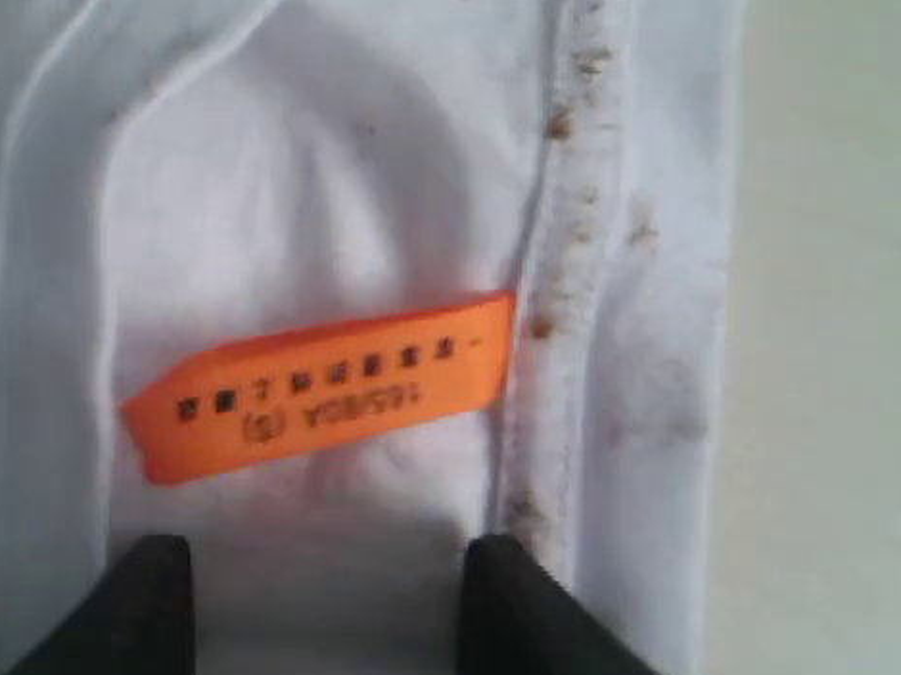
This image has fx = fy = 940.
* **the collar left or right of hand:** right
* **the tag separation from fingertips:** 1.1 inches
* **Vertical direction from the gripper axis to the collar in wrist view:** up
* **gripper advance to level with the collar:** 0.7 inches
